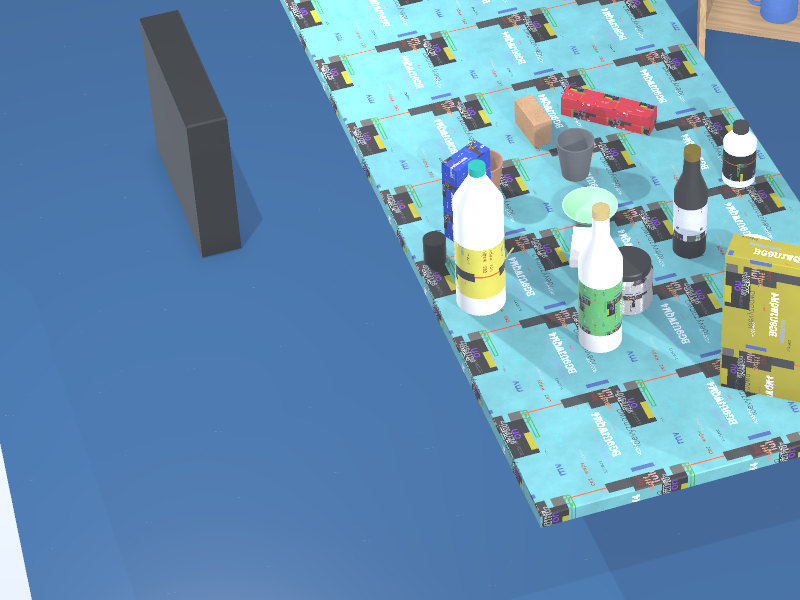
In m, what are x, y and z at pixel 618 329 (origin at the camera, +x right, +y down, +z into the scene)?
(0.378, 0.051, 4.880)

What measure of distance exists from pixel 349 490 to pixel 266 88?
134.8cm

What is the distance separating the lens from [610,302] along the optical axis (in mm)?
4820

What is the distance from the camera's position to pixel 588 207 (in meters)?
5.173

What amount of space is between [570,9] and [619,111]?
0.389m

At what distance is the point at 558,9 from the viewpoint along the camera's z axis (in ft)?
18.442

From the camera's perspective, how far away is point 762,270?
4614 millimetres

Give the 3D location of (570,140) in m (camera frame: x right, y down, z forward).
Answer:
(0.317, -0.296, 5.235)

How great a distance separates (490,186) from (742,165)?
1.923ft

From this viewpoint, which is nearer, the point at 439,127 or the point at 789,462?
the point at 439,127

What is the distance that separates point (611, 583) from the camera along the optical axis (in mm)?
5567

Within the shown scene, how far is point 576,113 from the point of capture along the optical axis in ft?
17.583

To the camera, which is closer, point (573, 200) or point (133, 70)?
point (573, 200)

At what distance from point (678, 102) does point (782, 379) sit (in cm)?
81.7

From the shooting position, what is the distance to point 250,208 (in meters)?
6.444

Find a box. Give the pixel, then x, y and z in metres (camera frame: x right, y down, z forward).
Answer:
[533,121], at (0.250, -0.334, 5.280)

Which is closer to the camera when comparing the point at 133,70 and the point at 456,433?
the point at 456,433

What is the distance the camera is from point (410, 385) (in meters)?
6.000
